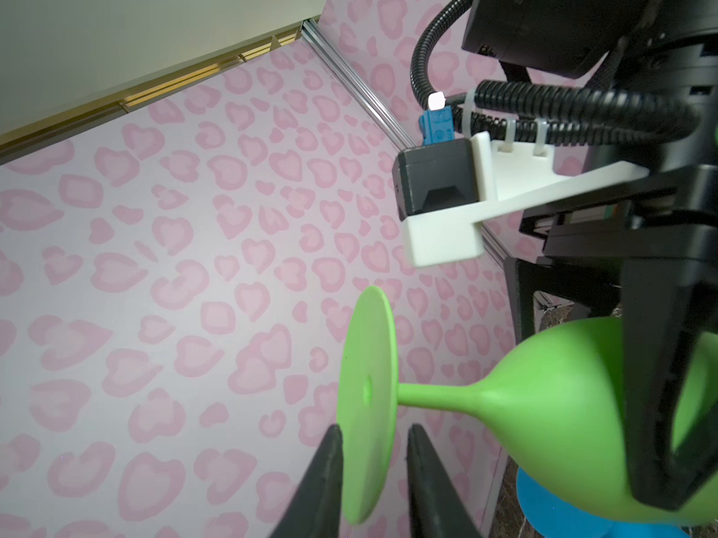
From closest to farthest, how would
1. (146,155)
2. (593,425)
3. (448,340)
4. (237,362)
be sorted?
(593,425) → (237,362) → (146,155) → (448,340)

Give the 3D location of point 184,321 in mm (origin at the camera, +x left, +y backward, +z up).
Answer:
(266, -476, -75)

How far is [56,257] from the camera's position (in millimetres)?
434

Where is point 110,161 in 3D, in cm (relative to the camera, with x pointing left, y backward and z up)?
(39.7, -50.2, 16.2)

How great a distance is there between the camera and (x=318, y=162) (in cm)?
68.3

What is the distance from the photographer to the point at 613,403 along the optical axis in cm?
10.7

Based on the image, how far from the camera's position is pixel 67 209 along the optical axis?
45.7cm

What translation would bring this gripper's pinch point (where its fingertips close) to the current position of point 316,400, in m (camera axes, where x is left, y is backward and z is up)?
(0.075, -0.426, -0.160)

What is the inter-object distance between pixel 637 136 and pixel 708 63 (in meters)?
0.033

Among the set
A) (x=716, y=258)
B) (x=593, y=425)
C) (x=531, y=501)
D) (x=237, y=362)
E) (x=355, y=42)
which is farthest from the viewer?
(x=355, y=42)

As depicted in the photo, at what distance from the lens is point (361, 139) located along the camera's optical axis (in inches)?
29.91

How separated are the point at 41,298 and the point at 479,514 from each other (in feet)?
2.594

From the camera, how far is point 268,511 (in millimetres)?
440

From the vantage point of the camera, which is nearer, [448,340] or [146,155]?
[146,155]

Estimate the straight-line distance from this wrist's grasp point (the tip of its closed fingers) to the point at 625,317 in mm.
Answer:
95

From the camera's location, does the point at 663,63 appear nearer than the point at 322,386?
Yes

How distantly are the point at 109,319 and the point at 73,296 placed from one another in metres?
0.052

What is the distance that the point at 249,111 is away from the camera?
646 millimetres

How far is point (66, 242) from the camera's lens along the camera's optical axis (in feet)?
1.457

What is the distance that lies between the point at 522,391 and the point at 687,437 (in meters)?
0.051

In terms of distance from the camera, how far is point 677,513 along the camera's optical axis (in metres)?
0.103

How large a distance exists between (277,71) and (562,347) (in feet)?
2.608

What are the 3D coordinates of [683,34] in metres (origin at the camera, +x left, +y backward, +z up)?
(-0.119, -0.105, 0.081)

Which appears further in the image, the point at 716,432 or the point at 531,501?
the point at 531,501

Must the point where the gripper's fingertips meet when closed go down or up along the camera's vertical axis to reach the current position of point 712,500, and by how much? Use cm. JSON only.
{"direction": "down", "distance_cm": 2.4}

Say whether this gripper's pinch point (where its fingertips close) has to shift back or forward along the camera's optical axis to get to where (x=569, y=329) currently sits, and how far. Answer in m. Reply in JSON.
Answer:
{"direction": "forward", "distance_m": 0.037}

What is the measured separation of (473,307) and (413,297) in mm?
182
